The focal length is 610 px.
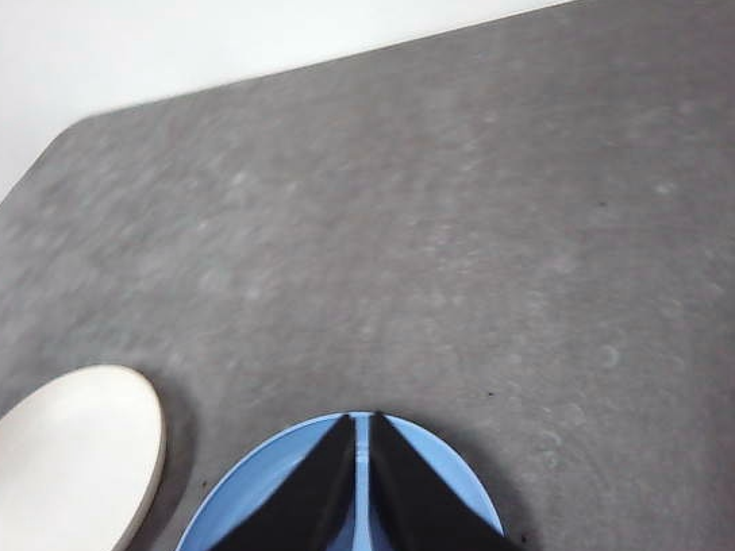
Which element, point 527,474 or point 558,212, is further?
point 558,212

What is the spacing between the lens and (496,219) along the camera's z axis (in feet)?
1.526

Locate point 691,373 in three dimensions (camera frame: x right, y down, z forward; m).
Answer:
(0.176, 0.053, 0.335)

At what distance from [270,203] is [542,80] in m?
0.274

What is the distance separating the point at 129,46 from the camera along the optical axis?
2.630 ft

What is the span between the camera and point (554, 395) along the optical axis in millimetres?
356

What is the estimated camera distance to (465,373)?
38.8 centimetres

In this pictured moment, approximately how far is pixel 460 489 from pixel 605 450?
0.080 m

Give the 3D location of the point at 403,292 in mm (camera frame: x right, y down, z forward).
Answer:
(27, 13, 453)

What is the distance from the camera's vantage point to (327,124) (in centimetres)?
64.7

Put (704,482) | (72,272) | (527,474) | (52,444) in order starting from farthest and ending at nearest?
(72,272), (52,444), (527,474), (704,482)

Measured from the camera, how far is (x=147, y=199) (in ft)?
2.263

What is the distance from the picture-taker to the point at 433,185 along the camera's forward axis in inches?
20.38

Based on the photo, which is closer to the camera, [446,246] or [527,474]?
[527,474]

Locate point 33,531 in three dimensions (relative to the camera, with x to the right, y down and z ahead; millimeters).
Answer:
(-241, 185, 435)

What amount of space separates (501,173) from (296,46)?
0.365 meters

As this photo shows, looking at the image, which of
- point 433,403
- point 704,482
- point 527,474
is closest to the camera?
point 704,482

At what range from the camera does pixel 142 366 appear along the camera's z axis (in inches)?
20.15

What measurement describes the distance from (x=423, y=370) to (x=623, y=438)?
127 mm

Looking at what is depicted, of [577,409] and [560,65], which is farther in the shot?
[560,65]

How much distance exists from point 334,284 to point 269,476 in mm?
165

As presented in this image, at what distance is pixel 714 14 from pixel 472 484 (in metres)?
0.454

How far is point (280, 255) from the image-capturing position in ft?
1.760
